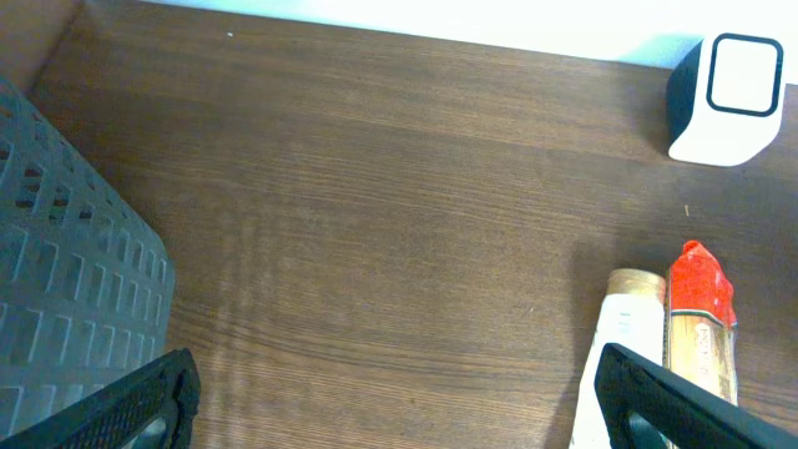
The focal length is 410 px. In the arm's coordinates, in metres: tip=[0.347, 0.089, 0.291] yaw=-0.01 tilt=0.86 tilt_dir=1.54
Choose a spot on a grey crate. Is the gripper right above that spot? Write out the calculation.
Grey crate: at (62, 275)
Spot straight below the gripper: (392, 389)
Gap right in the picture ≈ -0.200 m
Gap up in the picture ≈ 0.060 m
Picture right, in the arm's axes = (cos(yaw), sin(yaw)) = (cos(-0.01), sin(-0.01)) = (1.000, -0.010)
Picture up, in the arm's axes = (-sin(yaw), cos(yaw)) = (0.010, 1.000)
Move = gap right * picture right + gap up * picture up = -0.200 * (1.000, -0.010) + 0.060 * (0.010, 1.000) = (-0.199, 0.062) m
Target = tip + move = (0.347, 0.089) + (-0.199, 0.062) = (0.148, 0.151) m
Distance to move = sqrt((-0.199)^2 + 0.062^2) = 0.208 m
Lined up (within 0.02 m)? 0.208 >= 0.02, so no
